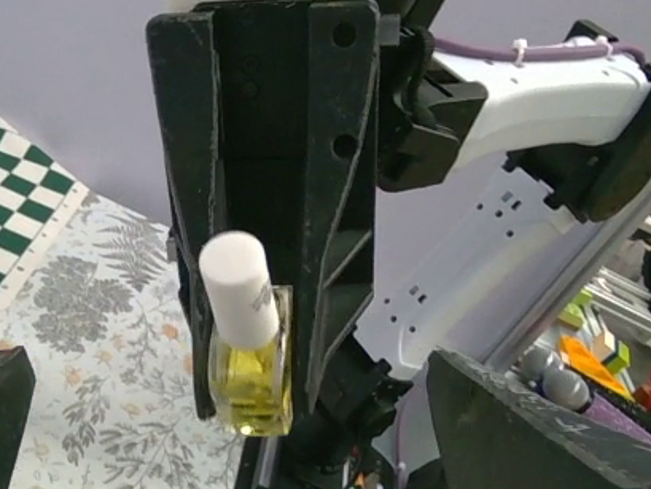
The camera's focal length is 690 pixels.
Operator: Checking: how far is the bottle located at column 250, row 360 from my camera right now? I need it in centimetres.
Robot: Approximately 17.6 centimetres.
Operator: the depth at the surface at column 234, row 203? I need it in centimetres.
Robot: Approximately 24.3 centimetres.
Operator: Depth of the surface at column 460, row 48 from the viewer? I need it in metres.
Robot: Approximately 0.422 metres.
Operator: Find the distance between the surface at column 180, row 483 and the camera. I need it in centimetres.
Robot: Approximately 57.8 centimetres.
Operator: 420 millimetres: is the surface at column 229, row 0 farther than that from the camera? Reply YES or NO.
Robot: NO.
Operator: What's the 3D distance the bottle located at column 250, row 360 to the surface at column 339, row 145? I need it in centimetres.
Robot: Approximately 7.4 centimetres.
